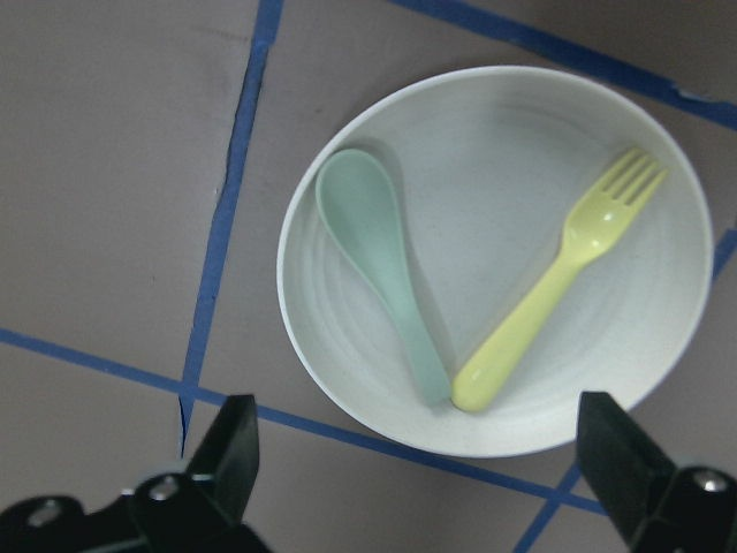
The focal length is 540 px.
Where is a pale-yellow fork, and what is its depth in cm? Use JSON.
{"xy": [560, 289], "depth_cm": 26.4}
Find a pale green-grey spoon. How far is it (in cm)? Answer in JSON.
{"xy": [382, 267], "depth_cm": 26.3}
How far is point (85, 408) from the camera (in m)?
0.329
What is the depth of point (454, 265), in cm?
27.5
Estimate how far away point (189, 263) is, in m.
0.282
